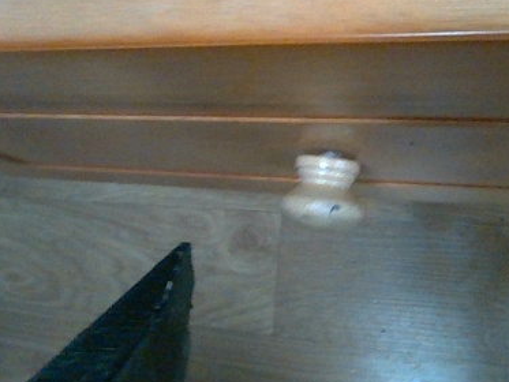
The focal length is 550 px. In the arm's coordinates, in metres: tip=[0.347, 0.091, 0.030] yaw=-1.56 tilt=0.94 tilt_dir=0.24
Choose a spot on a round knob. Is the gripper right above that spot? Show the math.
Round knob: at (321, 202)
Spot straight below the gripper: (448, 330)
Offset right in the image ≈ -0.016 m
Offset up in the image ≈ 0.021 m
Image right, in the arm's axes = (cos(yaw), sin(yaw)) = (cos(-1.56), sin(-1.56)) = (0.011, -1.000)
Image up, in the arm's axes = (-sin(yaw), cos(yaw)) = (1.000, 0.011)
Move = offset right × image right + offset up × image up = -0.016 × (0.011, -1.000) + 0.021 × (1.000, 0.011) = (0.021, 0.016) m
Target = tip + move = (0.347, 0.091) + (0.021, 0.016) = (0.368, 0.107) m
Distance to move = √(0.021² + 0.016²) = 0.026 m
Lined up (within 0.02 m)? 0.026 ≥ 0.02, so no
